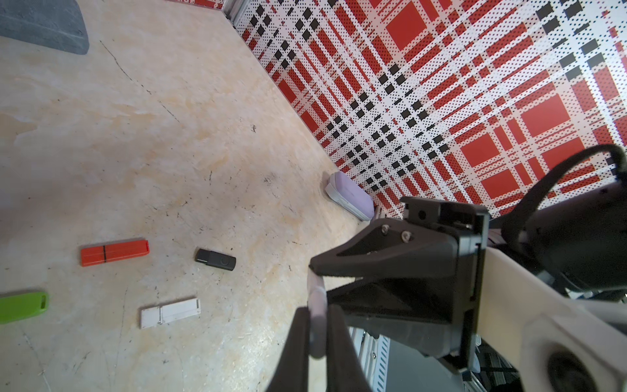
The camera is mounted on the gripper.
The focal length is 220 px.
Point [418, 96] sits 23.7 in from the camera.
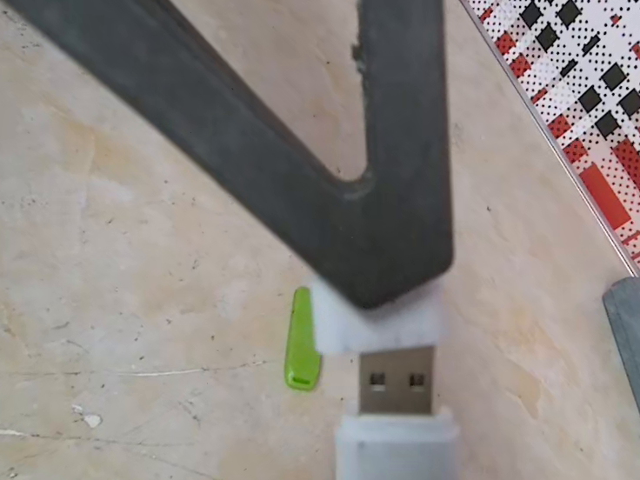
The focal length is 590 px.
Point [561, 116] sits 23.9 in from the camera.
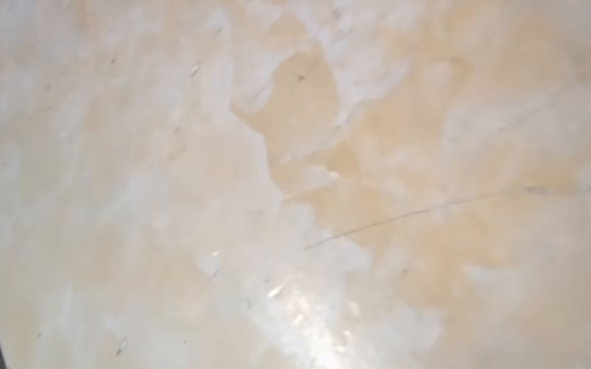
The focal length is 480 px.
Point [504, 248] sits 3.7 in from the camera.
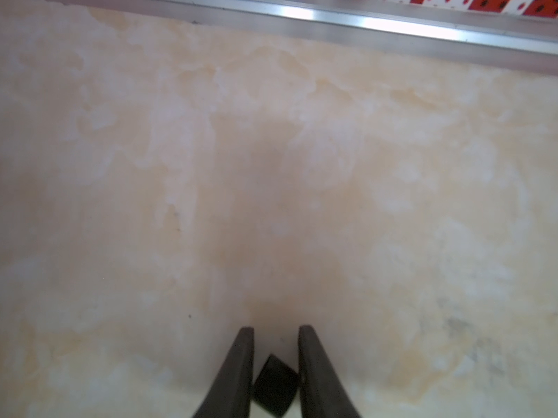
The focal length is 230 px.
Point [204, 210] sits 4.2 in from the camera.
